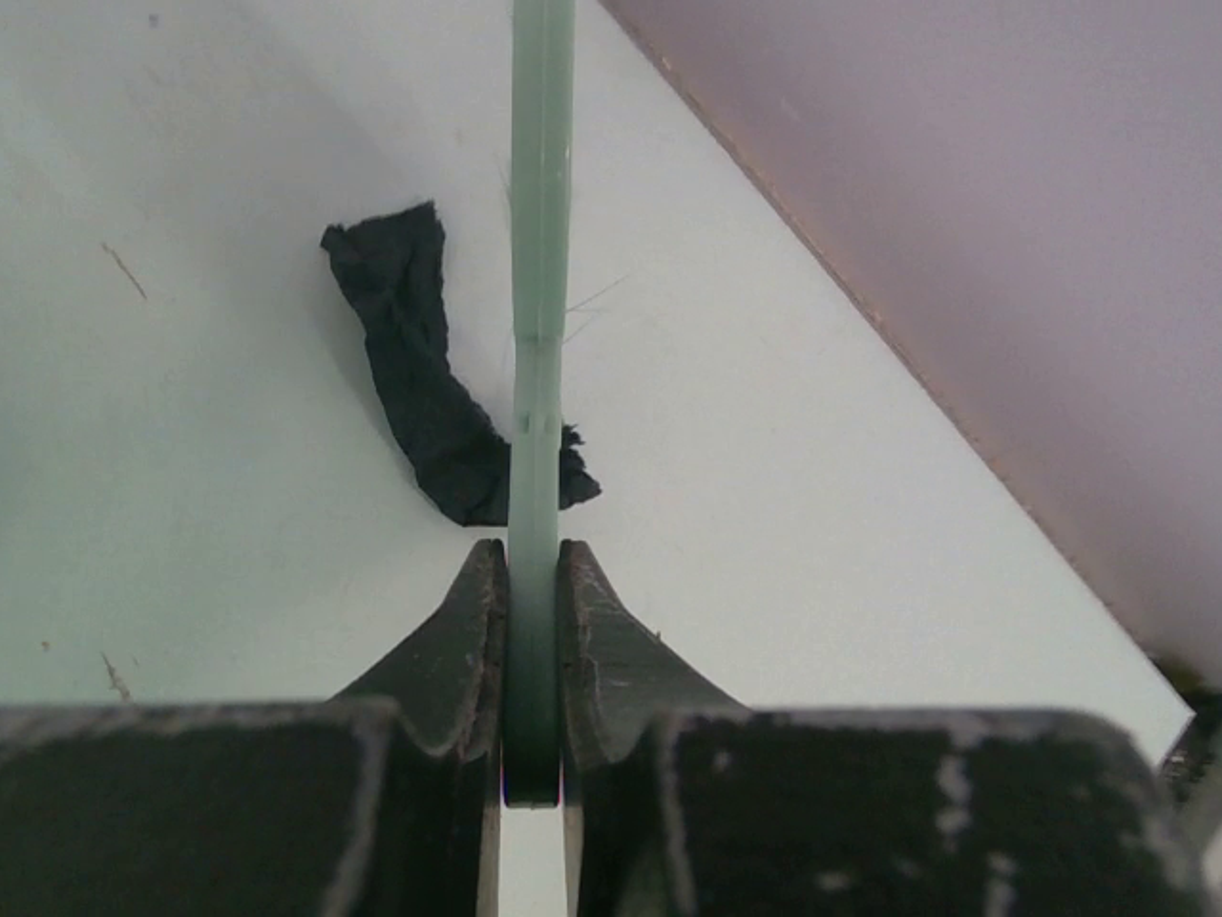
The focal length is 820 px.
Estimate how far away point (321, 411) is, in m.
0.28
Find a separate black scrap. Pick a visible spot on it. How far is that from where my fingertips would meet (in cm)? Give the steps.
Where the fingertips would meet: pixel (541, 559), depth ≈ 14.9 cm
Separate black scrap: pixel (386, 253), depth ≈ 29.8 cm
Ahead = object depth − fingertip depth = 29.8 − 14.9 = 14.9 cm
Right of the fingertips ≈ -5.8 cm
Down from the fingertips ≈ -9.3 cm
Total distance = √(ahead² + right² + down²) = √(14.9² + (-5.8)² + (-9.3)²) = 18.5 cm
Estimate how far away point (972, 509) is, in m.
0.34
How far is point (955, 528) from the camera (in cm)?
33.5
